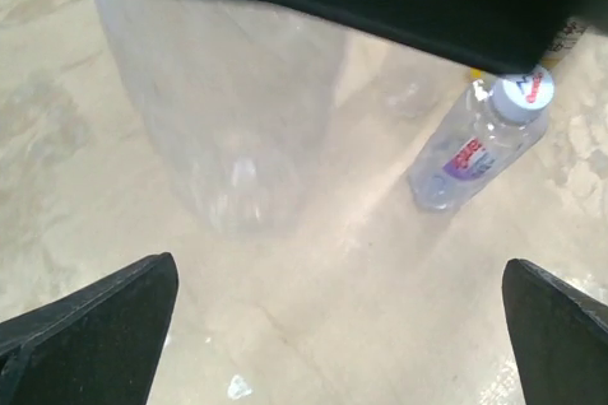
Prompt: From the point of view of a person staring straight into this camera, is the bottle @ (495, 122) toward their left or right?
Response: left

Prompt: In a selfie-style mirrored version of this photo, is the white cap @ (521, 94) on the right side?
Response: no

